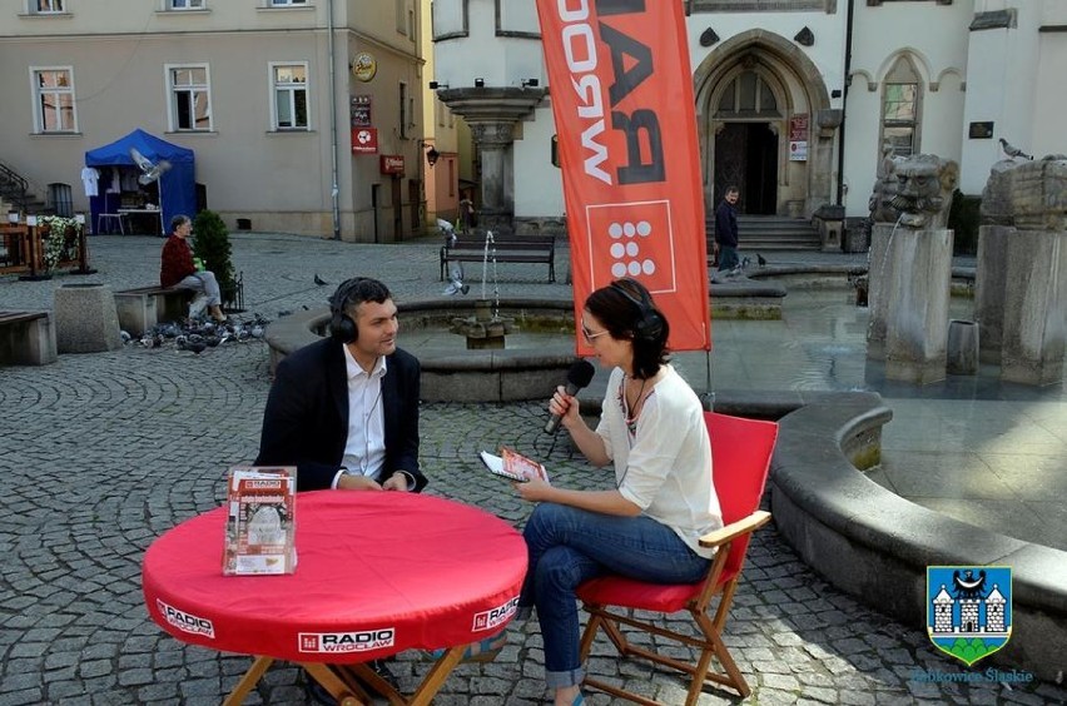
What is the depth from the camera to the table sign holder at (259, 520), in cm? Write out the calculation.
Opposite edges: (259, 466), (259, 575)
True size across the line of sight: about 31.8 cm
Apparent size = 575 - 466 = 109 px
Focal length: about 1050 px
Distance from the camera = focal length * true size / apparent size = 1050 * 31.8 / 109 = 306.3 cm
